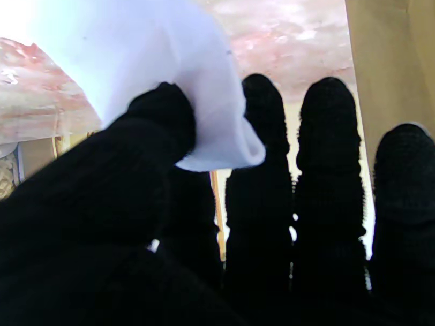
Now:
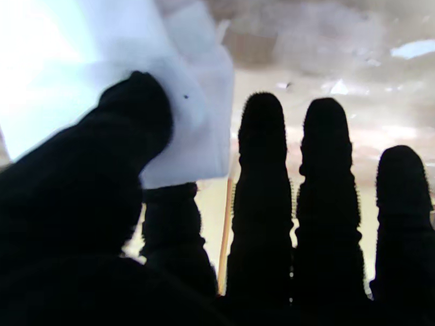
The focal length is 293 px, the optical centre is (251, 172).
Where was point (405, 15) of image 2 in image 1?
out of view
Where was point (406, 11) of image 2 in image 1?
out of view
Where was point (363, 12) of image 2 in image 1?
out of view
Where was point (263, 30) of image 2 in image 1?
out of view
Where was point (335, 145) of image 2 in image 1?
on the gripper
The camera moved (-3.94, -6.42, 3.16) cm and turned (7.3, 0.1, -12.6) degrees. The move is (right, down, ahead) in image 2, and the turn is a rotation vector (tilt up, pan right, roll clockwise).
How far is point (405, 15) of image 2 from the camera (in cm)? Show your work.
In image 1: out of view, so can't triangulate
Depth: about 9.0 cm
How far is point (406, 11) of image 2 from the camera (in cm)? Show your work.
In image 1: out of view, so can't triangulate
Depth: about 8.9 cm
